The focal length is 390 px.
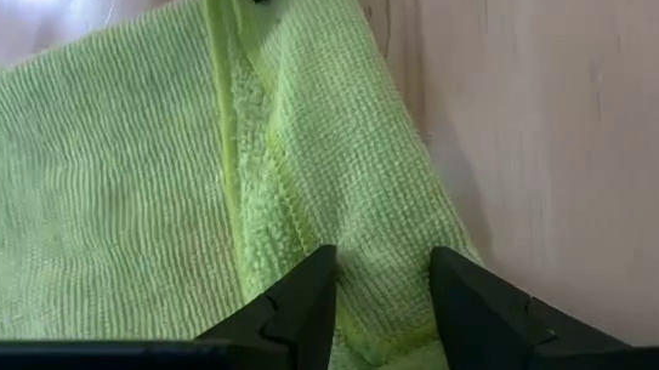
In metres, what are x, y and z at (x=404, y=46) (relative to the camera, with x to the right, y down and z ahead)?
(0.024, -0.043, 0.123)

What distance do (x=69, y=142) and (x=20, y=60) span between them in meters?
0.037

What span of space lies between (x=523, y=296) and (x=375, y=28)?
3.67 inches

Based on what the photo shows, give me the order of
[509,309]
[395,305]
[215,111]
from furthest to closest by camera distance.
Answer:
[215,111] → [395,305] → [509,309]

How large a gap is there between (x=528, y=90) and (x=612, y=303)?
6.2cm

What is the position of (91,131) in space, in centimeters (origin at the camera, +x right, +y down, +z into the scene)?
(-7.9, -1.8, 13.6)

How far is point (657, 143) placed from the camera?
10.0 centimetres

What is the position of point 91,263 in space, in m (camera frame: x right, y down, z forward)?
(-0.074, 0.025, 0.126)

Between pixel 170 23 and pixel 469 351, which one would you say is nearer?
pixel 469 351

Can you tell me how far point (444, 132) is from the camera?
11.3 cm

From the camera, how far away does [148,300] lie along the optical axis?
0.119 metres

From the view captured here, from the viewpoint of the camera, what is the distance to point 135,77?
13.5 centimetres

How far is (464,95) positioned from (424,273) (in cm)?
5.3

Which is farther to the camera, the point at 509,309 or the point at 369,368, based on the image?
the point at 369,368

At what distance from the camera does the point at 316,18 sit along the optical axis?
121 mm

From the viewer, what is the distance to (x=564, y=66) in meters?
0.109

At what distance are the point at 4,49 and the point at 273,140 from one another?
0.120 metres

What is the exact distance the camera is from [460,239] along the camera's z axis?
0.102 metres

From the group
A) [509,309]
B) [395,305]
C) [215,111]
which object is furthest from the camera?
[215,111]

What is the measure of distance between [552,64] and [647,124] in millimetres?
30

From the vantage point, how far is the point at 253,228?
0.366ft

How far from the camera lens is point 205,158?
12.6cm

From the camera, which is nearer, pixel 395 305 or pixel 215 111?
pixel 395 305
